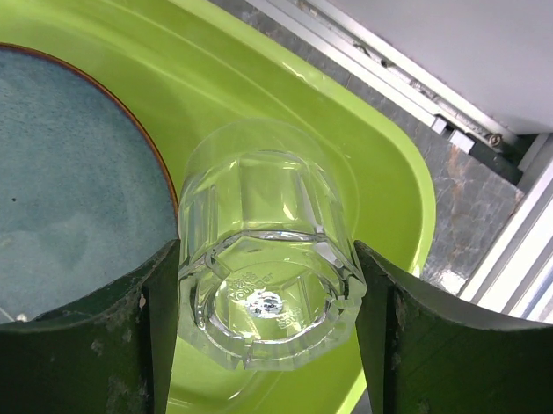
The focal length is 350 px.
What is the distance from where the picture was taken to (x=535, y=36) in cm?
19.7

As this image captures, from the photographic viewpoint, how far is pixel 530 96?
0.25 m

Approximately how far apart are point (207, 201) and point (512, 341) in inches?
3.81

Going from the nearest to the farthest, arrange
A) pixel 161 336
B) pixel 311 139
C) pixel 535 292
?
pixel 161 336 < pixel 311 139 < pixel 535 292

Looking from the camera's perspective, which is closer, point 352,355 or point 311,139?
point 352,355

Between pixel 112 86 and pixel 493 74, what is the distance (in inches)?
10.60

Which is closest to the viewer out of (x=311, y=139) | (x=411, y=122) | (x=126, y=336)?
(x=126, y=336)

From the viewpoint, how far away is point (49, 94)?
0.634 feet

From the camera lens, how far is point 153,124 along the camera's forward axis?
9.23 inches

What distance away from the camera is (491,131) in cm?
29.9

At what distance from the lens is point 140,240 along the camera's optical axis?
0.21 m

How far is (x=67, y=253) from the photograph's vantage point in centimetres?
21.8

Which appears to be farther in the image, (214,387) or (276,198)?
(214,387)

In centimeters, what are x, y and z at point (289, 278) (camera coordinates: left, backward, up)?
(-0.5, -12.0, -2.5)

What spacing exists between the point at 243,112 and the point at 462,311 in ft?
0.64

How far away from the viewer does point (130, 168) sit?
0.654 ft

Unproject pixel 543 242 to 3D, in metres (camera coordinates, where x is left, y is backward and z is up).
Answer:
(-0.220, -0.281, -0.029)

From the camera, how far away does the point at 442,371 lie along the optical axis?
0.230 feet

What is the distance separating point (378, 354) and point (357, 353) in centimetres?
9.8

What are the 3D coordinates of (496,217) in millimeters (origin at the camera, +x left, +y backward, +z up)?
(-177, -276, -8)

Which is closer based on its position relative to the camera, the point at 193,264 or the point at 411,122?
the point at 193,264

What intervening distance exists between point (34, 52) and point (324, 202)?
0.18 metres

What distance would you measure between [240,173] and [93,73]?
16.9 centimetres
